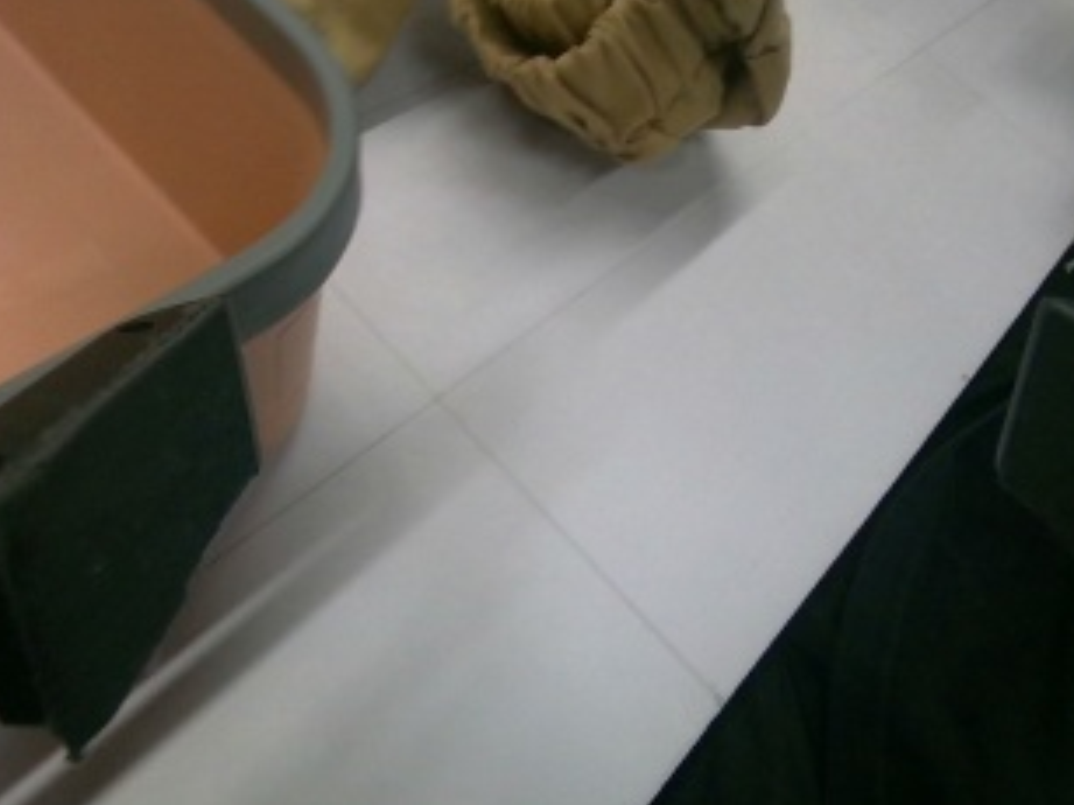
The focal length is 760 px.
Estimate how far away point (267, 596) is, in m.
0.17
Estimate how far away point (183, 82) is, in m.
0.16
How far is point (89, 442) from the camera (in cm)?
6.1
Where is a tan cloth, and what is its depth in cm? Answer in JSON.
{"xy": [645, 57], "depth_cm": 20.9}
